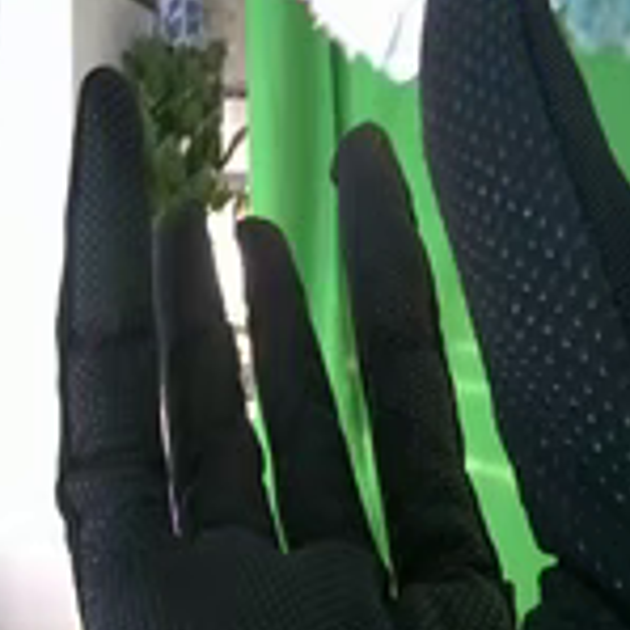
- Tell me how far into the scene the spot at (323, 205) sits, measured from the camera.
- The spot at (323, 205) appears at a camera distance of 4.2 feet.
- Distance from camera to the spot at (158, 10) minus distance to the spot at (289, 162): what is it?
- The difference in camera distance, the spot at (158, 10) minus the spot at (289, 162), is 5.5 feet.
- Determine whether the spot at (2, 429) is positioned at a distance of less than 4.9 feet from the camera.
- No
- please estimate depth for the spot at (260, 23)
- The camera's distance to the spot at (260, 23) comes out to 4.1 feet.
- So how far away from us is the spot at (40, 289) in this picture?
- Measured from the camera, the spot at (40, 289) is 8.7 feet away.
